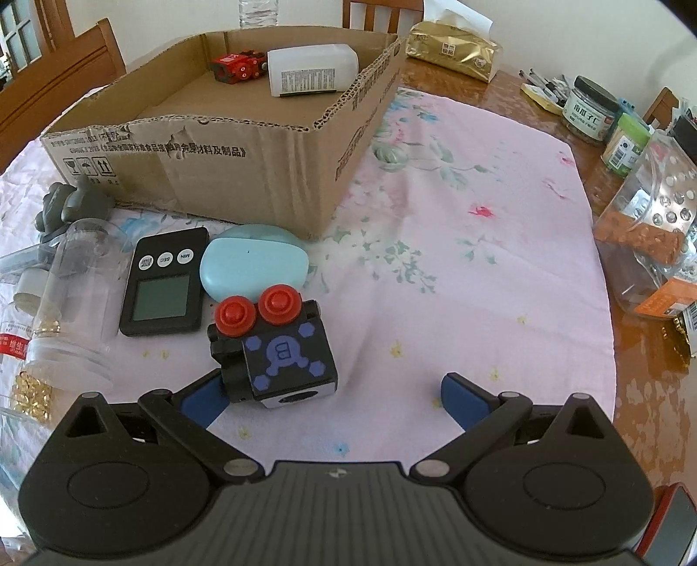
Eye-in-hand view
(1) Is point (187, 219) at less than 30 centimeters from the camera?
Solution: Yes.
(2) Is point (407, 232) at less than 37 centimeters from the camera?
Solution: Yes.
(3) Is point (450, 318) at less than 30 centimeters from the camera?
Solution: Yes.
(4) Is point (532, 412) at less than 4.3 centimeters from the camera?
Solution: No.
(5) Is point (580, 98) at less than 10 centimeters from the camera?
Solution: No.
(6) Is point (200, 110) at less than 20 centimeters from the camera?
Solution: No.
